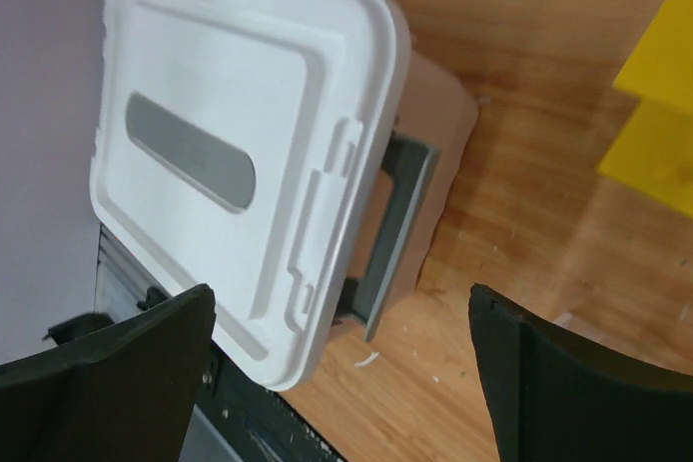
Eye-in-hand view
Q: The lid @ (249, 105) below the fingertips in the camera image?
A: no
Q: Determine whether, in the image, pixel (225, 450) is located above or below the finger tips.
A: below
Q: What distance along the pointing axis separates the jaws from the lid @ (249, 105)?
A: 120 mm
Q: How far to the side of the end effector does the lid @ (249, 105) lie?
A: 53 mm to the left
